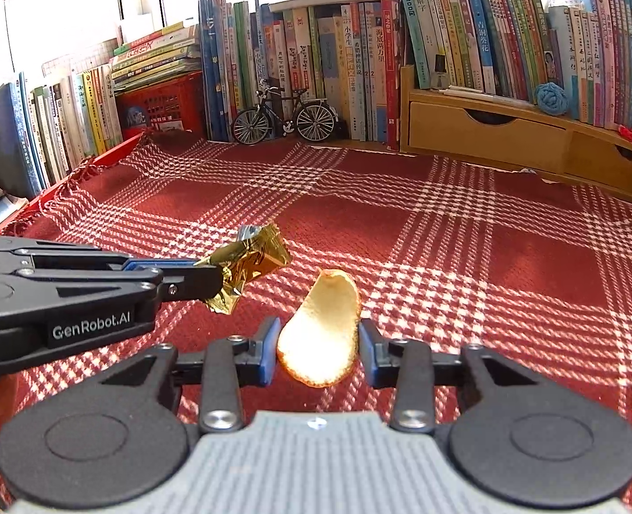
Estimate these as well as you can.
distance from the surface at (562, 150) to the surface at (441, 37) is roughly 246 millimeters
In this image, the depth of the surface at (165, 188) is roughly 420 millimeters.
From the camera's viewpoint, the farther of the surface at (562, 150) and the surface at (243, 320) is the surface at (562, 150).
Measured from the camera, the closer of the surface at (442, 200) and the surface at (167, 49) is the surface at (442, 200).
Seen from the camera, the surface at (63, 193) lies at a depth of 411 millimeters.
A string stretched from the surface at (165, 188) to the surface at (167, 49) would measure 309 millimeters.
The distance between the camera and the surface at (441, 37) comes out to 396 millimeters.
